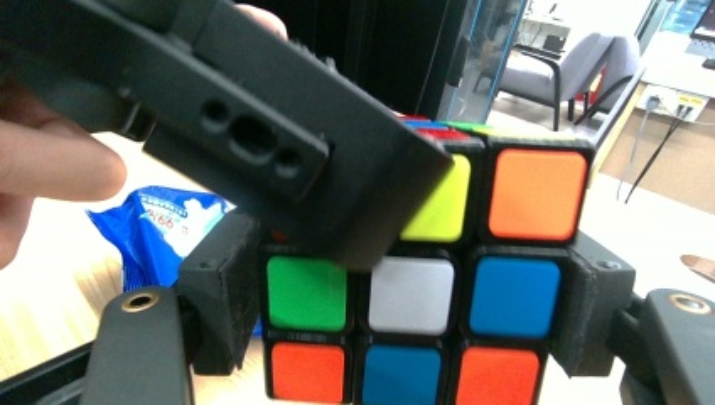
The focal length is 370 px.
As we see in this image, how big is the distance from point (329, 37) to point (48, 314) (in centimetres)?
139.1

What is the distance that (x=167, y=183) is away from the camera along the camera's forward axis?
0.34 m

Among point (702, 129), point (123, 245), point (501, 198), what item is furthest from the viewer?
point (702, 129)

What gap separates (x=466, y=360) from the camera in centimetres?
7.4

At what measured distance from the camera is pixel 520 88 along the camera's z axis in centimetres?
306.8

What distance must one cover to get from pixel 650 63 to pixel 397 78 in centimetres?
87.3

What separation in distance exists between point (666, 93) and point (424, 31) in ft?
2.75

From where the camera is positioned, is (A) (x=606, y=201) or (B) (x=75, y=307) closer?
(B) (x=75, y=307)

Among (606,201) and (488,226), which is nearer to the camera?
(488,226)

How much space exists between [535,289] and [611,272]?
1.3 cm

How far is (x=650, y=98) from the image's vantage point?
1243mm

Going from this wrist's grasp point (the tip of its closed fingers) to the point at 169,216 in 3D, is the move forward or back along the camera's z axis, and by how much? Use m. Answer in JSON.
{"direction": "forward", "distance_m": 0.125}

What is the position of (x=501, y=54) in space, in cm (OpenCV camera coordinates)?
(72.5, -73.4, 181.8)

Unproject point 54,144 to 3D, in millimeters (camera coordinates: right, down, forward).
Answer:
(-81, -16, 98)

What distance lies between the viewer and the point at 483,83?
1.84m

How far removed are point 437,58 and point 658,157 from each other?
2.816 feet

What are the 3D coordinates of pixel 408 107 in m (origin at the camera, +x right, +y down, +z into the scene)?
(0.209, -0.376, 1.452)

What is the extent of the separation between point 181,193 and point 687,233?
51.1 centimetres

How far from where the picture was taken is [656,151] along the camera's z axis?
1265mm

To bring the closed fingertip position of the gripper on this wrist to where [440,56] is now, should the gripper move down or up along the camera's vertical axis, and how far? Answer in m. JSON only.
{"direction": "up", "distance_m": 0.550}

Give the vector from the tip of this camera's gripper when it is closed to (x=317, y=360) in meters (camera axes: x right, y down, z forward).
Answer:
(-0.017, 0.026, -0.038)

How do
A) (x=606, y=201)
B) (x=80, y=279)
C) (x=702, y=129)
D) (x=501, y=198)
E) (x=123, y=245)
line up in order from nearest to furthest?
(x=501, y=198), (x=123, y=245), (x=80, y=279), (x=606, y=201), (x=702, y=129)

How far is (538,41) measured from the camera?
432.7 centimetres

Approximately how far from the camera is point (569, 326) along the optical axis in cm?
7.1

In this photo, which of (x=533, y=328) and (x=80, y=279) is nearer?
(x=533, y=328)

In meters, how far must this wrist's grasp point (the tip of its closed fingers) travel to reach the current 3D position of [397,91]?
1.43

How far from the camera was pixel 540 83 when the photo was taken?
2.96m
